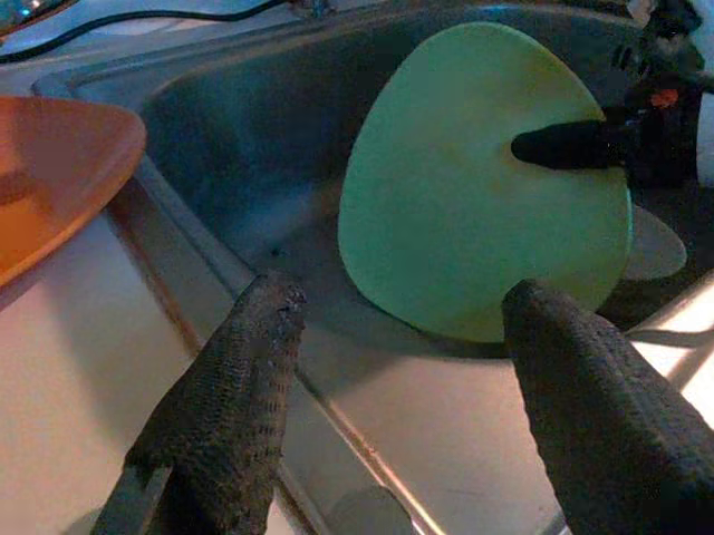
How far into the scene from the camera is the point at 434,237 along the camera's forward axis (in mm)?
354

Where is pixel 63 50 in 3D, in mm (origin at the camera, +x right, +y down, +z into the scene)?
(-231, -173, 350)

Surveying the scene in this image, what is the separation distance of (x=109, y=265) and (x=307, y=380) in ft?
0.330

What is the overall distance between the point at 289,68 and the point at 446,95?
14.7 centimetres

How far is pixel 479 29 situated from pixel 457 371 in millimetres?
246

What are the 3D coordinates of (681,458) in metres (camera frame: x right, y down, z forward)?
(0.039, 0.023, 0.055)

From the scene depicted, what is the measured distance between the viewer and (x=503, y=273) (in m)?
0.321

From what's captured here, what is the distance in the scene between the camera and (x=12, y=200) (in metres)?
0.210

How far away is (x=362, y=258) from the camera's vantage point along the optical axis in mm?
401

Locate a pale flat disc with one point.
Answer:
(653, 239)

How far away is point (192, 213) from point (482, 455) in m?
0.163

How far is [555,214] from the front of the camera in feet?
0.961

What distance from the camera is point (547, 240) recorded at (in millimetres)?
299

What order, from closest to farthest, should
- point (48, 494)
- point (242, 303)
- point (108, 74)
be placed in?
1. point (242, 303)
2. point (48, 494)
3. point (108, 74)

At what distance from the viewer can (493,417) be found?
140mm

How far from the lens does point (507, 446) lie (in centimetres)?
13.3

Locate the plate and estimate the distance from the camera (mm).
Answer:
[469,190], 329 mm

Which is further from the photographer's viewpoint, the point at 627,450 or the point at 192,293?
the point at 192,293

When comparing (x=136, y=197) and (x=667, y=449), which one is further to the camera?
(x=136, y=197)
